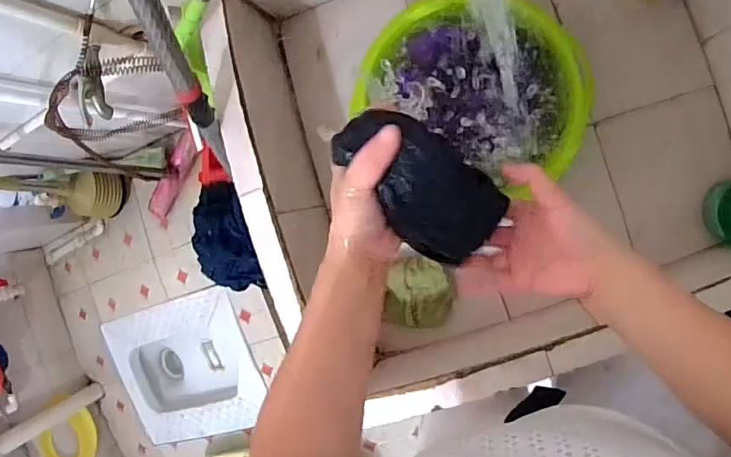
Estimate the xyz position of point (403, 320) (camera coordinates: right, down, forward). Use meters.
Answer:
(0.050, 0.128, 0.732)

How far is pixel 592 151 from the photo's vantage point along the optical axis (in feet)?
2.214

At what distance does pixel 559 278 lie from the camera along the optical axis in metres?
0.394

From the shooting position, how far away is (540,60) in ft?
1.873

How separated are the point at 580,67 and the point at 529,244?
28.7 cm

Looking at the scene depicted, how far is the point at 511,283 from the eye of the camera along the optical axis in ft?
1.407

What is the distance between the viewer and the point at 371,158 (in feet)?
1.181

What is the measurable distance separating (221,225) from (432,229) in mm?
665

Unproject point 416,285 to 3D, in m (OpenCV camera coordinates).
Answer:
(0.067, 0.078, 0.714)

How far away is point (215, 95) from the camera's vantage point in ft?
1.986

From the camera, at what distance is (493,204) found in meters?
0.396

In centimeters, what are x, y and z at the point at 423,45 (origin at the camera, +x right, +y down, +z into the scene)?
(6.5, -22.2, 61.7)

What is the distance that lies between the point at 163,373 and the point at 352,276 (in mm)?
1429

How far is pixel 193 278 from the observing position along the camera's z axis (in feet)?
4.430

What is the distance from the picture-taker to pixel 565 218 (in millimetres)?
381
